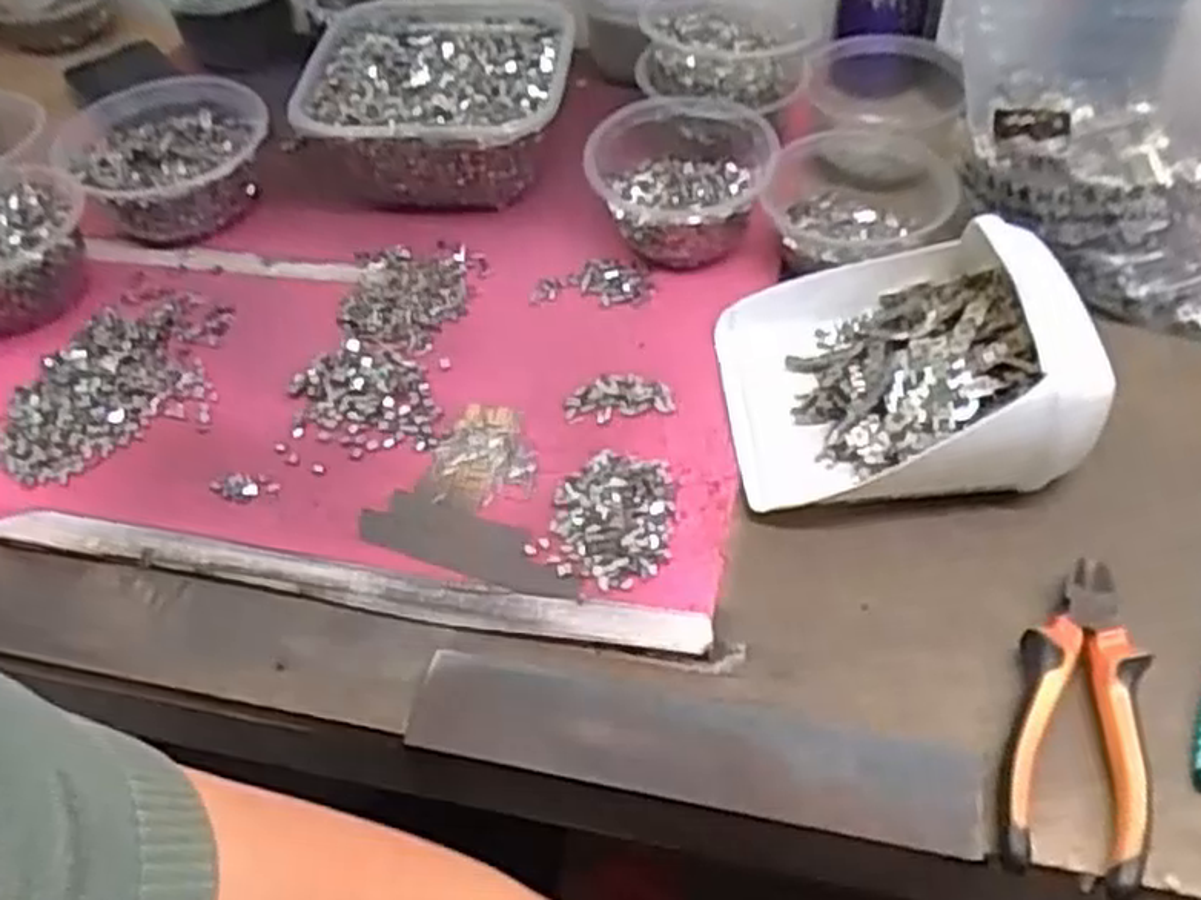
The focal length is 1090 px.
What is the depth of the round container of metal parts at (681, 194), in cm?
68.6
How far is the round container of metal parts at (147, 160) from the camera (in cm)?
73.9
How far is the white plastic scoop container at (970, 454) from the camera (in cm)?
56.9
